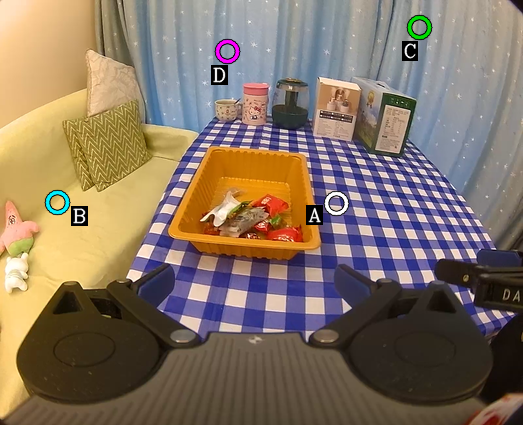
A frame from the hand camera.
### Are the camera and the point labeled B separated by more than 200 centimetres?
no

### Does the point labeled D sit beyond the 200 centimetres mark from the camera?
no

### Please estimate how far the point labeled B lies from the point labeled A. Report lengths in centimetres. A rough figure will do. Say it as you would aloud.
one hundred twenty-four centimetres

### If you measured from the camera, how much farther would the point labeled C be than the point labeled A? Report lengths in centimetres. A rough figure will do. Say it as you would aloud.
ten centimetres

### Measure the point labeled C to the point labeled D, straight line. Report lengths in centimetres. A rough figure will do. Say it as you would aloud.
eighty-five centimetres

